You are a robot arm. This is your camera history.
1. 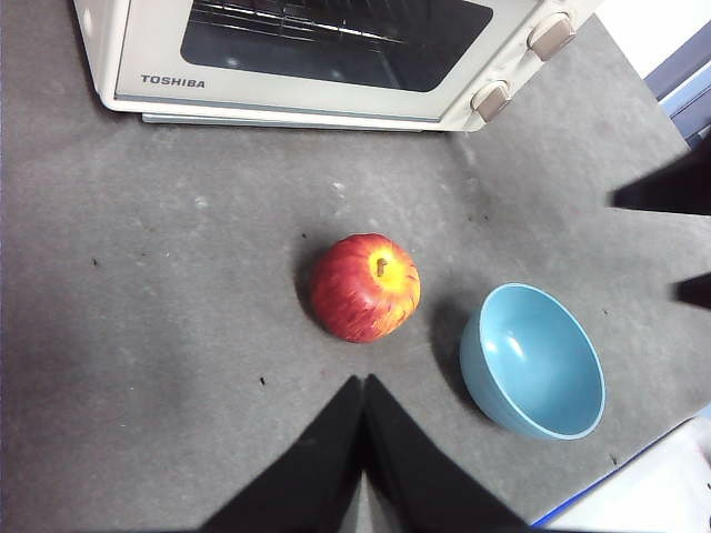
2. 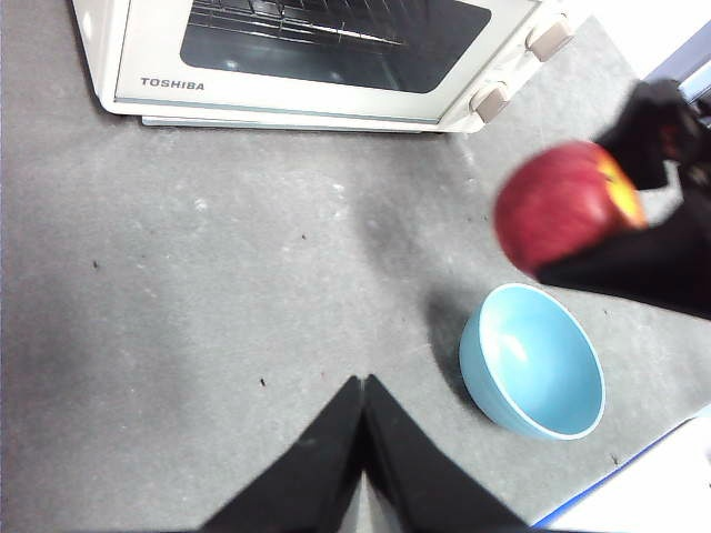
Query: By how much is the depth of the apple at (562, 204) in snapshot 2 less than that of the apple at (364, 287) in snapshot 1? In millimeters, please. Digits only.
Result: 69
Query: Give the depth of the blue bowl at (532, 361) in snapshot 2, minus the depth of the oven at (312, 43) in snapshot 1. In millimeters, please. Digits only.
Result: 80
